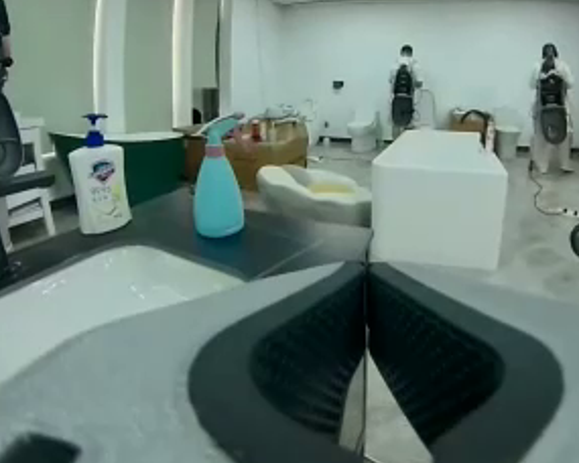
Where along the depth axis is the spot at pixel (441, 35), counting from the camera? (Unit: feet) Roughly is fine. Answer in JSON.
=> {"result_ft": 11}
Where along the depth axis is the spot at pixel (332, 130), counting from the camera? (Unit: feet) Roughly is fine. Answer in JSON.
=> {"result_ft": 16}
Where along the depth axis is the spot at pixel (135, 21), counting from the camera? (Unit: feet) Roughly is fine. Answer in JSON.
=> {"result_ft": 9}
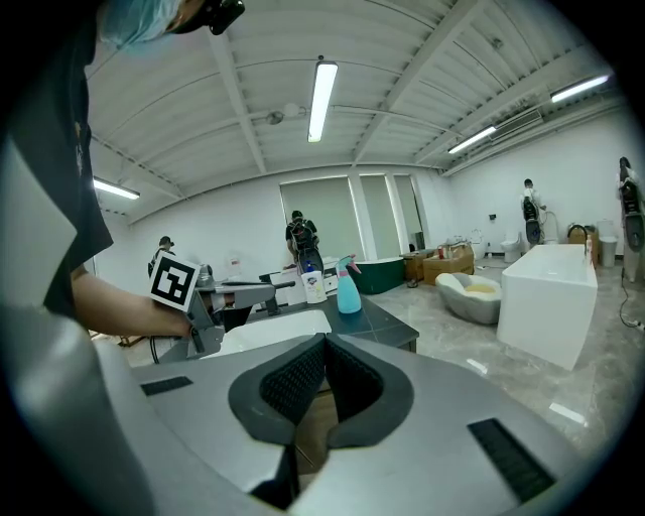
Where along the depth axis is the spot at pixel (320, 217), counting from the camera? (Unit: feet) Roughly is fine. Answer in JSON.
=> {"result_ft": 10}
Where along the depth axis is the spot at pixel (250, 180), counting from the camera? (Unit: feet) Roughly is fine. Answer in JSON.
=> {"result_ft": 9}
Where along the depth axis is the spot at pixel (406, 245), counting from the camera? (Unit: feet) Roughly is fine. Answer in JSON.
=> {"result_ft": 11}
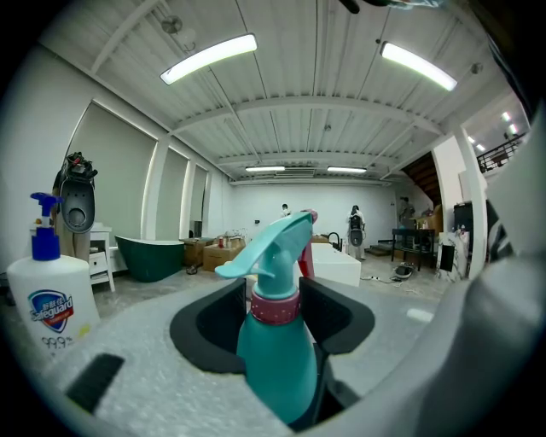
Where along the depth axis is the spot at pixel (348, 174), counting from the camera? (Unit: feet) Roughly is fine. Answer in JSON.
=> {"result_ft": 14}
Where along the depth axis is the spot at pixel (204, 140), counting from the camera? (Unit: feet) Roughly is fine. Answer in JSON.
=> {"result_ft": 9}
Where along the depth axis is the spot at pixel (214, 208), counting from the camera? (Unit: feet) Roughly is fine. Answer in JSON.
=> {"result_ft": 13}
